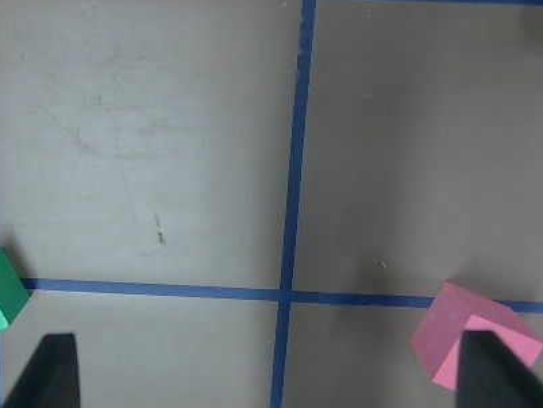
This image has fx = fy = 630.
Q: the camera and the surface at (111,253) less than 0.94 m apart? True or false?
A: True.
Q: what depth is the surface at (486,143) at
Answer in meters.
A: Around 0.489 m.
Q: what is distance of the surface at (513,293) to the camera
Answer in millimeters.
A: Approximately 525 mm.
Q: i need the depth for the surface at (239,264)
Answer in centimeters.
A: Roughly 50.5 cm from the viewpoint.
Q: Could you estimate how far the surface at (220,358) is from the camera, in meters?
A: That's 0.527 m.
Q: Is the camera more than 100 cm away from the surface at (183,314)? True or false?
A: False.
